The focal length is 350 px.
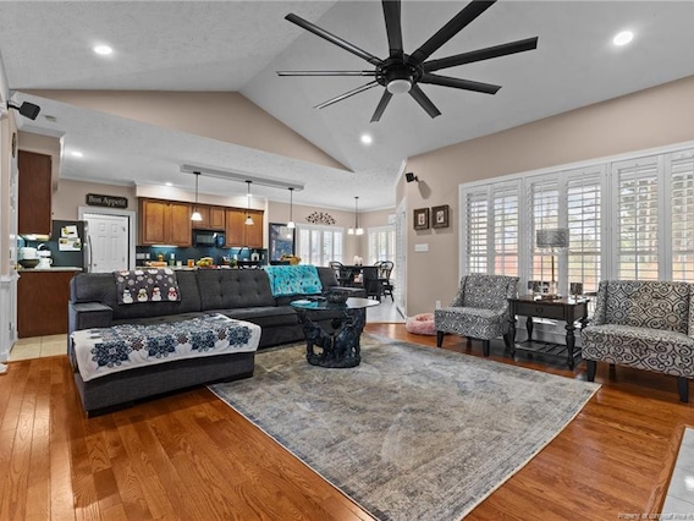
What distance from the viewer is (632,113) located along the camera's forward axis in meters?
3.52

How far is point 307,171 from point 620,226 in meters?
4.86

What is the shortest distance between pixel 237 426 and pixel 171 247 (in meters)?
7.05

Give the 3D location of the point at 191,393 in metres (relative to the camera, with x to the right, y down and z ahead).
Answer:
(-1.23, 1.05, 2.86)

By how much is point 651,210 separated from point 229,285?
182 inches

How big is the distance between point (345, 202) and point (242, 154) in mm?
4649

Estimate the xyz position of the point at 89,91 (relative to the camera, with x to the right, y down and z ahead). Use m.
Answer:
(-2.94, -1.94, 4.16)

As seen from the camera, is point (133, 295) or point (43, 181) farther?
point (43, 181)

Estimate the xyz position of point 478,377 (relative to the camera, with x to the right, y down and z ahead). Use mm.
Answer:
(1184, 1047, 3145)

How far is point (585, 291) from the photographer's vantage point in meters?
3.79

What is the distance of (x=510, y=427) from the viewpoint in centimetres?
221

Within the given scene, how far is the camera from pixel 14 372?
11.2 feet

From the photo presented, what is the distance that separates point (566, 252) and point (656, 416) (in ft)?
6.65

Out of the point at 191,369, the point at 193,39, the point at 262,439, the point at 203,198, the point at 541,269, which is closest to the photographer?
the point at 262,439

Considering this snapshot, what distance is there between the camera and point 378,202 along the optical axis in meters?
10.0

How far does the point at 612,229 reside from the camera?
11.8 ft

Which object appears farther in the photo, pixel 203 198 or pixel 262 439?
pixel 203 198

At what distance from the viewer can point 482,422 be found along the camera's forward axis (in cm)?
228

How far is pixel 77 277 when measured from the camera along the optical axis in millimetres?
3627

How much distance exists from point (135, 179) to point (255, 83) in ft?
13.0

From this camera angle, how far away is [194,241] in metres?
8.38

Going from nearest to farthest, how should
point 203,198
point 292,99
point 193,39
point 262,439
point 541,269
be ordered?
point 262,439
point 193,39
point 541,269
point 292,99
point 203,198

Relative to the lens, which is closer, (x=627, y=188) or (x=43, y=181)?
(x=627, y=188)
